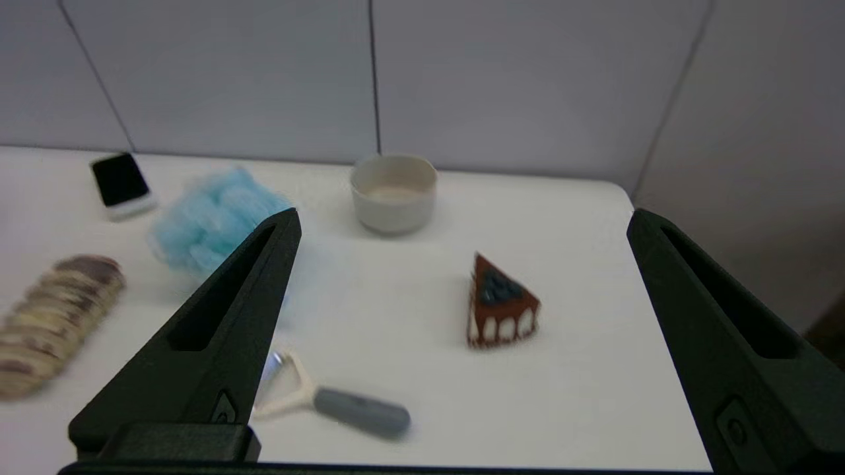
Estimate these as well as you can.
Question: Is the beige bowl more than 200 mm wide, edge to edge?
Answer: no

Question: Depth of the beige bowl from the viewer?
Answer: 597 mm

